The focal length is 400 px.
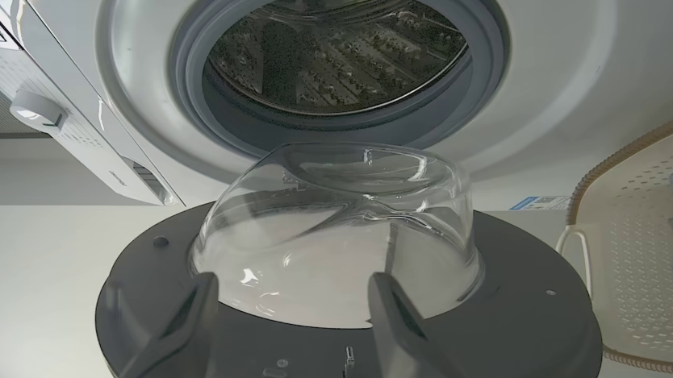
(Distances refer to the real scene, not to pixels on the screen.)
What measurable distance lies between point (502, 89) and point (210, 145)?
0.334m

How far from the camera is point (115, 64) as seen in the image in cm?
34.9

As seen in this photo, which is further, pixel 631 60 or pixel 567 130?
pixel 567 130

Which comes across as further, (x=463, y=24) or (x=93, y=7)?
(x=463, y=24)

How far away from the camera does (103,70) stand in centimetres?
34.2

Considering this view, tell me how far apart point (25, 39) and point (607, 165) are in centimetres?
60.5

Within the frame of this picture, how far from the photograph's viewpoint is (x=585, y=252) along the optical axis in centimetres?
53.2

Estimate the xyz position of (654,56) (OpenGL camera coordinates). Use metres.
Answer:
(0.253, 0.106, -0.353)

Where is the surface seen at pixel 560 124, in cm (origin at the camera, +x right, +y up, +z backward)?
(23.4, 6.7, -45.7)

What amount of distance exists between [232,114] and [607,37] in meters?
0.366

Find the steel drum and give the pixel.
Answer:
(332, 51)

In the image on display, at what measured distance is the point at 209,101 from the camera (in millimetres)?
442

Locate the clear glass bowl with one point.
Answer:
[332,238]

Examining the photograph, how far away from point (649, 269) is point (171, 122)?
0.597 meters

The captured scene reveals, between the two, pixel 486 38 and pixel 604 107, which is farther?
pixel 604 107

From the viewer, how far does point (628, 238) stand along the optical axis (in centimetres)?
52.9

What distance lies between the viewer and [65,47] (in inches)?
12.49

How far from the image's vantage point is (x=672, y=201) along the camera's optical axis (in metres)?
0.517

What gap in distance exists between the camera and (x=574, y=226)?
54.1 centimetres
